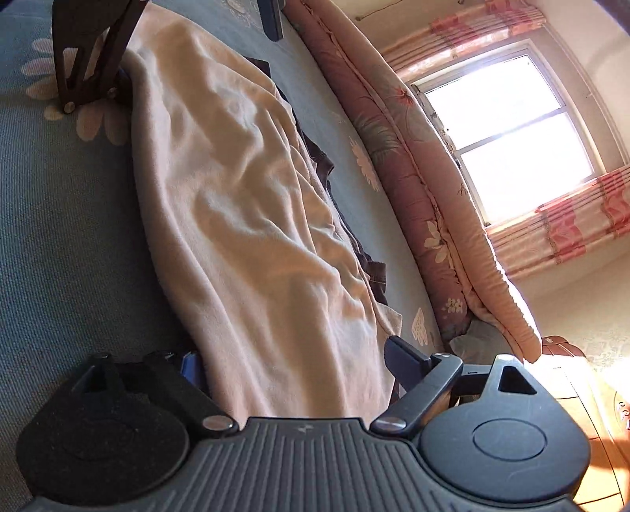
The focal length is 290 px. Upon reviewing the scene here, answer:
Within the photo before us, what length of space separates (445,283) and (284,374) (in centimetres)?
70.5

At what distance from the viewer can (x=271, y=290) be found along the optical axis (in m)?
0.20

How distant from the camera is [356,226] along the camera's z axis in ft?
1.40

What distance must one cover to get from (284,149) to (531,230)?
2332 mm

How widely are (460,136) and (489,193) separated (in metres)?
0.55

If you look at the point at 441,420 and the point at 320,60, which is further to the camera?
the point at 320,60

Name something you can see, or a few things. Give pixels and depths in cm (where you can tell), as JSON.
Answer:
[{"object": "cream garment", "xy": [244, 196], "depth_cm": 20.3}, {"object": "bright window", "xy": [503, 130]}]

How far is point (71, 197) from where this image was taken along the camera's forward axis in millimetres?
102

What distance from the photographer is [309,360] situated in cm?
19.3

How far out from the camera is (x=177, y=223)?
0.504 ft

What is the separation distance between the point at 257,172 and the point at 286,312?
10.7 cm

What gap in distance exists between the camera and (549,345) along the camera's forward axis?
43.53 inches

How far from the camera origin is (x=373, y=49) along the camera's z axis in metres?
0.78

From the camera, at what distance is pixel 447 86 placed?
6.577 feet

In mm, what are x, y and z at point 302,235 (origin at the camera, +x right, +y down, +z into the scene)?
(-2, -29, 236)

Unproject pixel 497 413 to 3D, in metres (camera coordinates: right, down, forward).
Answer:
(0.049, 0.036, 0.057)

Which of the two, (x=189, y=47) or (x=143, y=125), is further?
(x=189, y=47)

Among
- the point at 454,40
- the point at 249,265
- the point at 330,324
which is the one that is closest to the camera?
the point at 249,265
